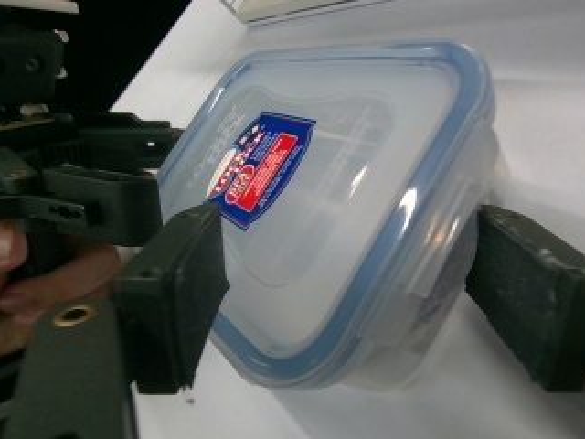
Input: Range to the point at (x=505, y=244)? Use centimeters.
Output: about 7.6 cm
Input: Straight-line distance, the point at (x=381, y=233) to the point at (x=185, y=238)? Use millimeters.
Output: about 41 mm
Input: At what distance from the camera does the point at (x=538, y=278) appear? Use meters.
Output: about 0.067 m
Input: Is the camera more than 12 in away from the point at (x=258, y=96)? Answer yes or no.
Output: no
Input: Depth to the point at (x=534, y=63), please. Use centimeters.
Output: about 13.5 cm
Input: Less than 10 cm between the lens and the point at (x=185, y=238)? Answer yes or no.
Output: yes
